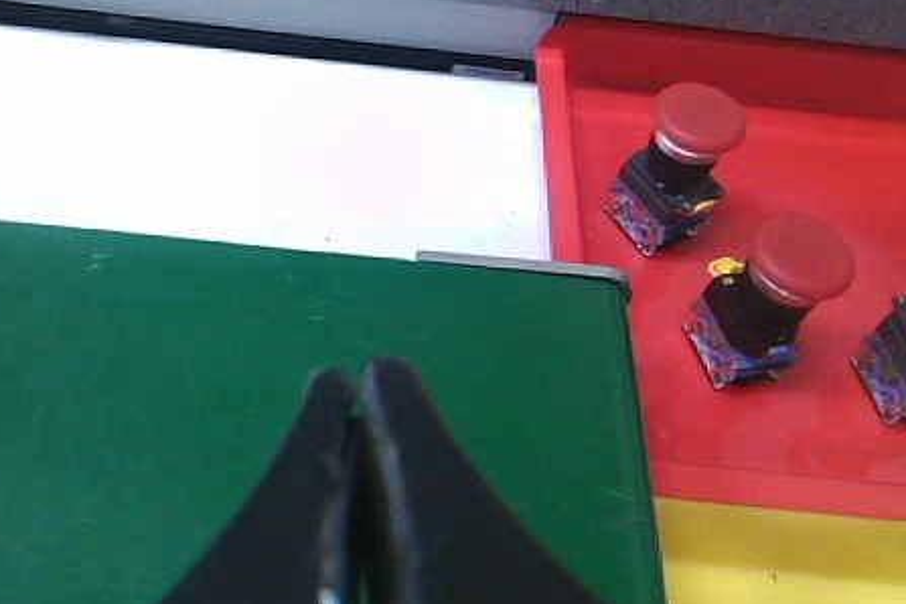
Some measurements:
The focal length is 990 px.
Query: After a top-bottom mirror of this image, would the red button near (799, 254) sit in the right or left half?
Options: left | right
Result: right
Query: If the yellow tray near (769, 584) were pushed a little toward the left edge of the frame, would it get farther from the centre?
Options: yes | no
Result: no
